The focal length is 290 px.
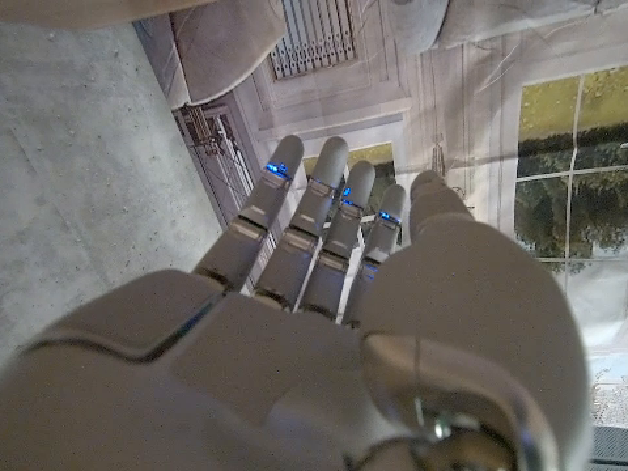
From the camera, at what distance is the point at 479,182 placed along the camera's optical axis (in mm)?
444

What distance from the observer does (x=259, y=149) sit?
54.2 cm

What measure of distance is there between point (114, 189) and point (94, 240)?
0.09 m

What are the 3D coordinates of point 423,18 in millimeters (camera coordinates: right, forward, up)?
(153, 397, 277)

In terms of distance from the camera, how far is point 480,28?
0.38 m

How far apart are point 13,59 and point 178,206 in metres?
0.30

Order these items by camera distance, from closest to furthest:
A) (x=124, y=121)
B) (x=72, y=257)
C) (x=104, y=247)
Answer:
(x=72, y=257)
(x=104, y=247)
(x=124, y=121)

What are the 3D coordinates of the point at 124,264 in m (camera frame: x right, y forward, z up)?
(-0.316, 0.536, -0.048)

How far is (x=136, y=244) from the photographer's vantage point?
1.841ft

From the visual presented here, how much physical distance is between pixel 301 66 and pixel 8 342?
505mm

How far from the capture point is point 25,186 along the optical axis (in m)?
0.42

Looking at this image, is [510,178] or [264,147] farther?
[264,147]

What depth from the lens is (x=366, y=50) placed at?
1.421 ft

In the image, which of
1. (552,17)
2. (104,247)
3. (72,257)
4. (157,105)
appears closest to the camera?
(552,17)

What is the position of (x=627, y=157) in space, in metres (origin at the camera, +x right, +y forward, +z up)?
(0.445, 0.366, 0.103)

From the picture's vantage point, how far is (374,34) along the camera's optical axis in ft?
1.38

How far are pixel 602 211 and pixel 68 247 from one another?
0.78m

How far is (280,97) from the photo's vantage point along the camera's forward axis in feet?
1.63

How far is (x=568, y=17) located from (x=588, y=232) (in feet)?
0.91

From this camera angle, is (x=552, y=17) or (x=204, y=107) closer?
(x=552, y=17)

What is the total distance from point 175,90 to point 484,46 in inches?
18.80

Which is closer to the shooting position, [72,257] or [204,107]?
[72,257]

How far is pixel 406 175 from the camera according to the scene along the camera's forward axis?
1.619 feet
